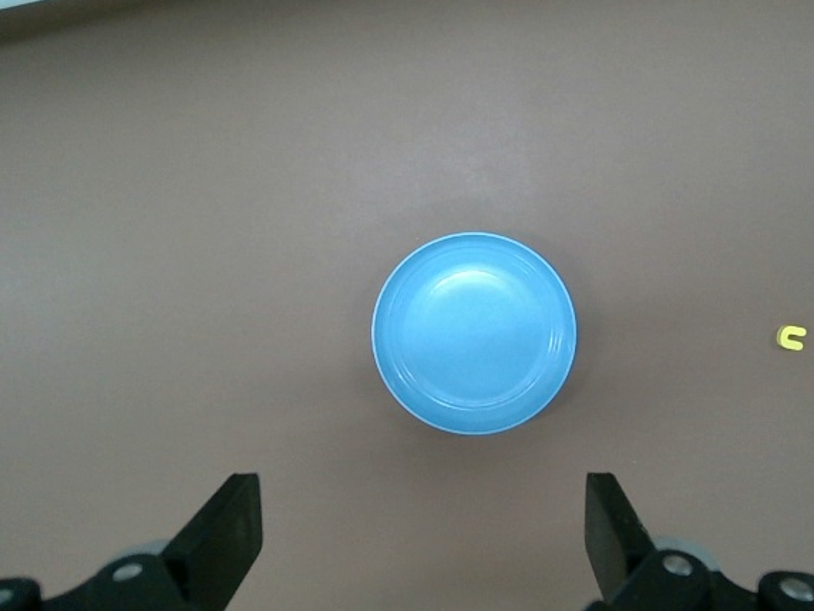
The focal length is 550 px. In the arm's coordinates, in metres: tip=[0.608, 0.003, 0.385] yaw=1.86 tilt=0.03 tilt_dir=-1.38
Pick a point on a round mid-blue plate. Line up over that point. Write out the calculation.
Round mid-blue plate: pixel (473, 314)
Going straight down, the gripper lands at: (461, 306)
Error right in the picture ≈ 0.010 m
Error up in the picture ≈ -0.008 m
Picture right, in the arm's axes = (cos(yaw), sin(yaw)) = (cos(1.86), sin(1.86)) = (-0.285, 0.958)
Picture up, in the arm's axes = (-sin(yaw), cos(yaw)) = (-0.958, -0.285)
Move = error right * picture right + error up * picture up = 0.010 * (-0.285, 0.958) + (-0.008) * (-0.958, -0.285) = (0.005, 0.012) m
Goal = tip + move = (0.608, 0.003) + (0.005, 0.012) = (0.613, 0.015) m
Distance to move = sqrt(0.005^2 + 0.012^2) = 0.013 m
Already lined up (within 0.02 m)? 0.013 < 0.02, so yes
